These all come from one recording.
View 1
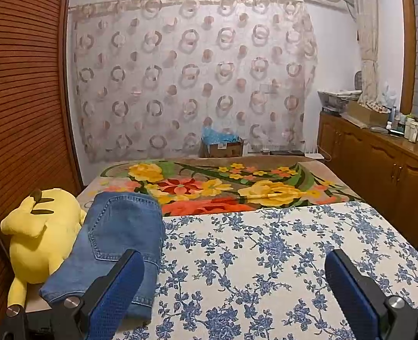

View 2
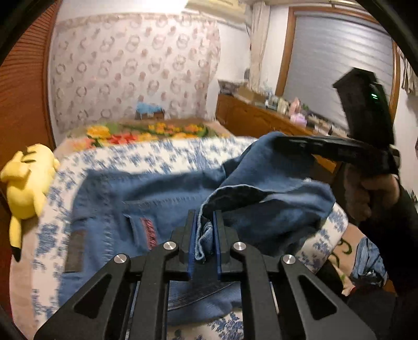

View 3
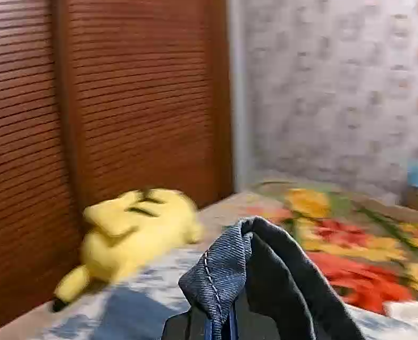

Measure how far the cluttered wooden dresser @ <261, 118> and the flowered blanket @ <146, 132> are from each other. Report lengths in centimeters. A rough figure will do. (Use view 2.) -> 121 cm
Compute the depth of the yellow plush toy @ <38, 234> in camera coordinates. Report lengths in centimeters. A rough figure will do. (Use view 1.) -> 48 cm
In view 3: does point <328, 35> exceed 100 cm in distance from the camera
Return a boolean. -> true
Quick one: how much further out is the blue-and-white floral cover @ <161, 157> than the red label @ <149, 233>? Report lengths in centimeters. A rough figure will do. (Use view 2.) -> 20 cm
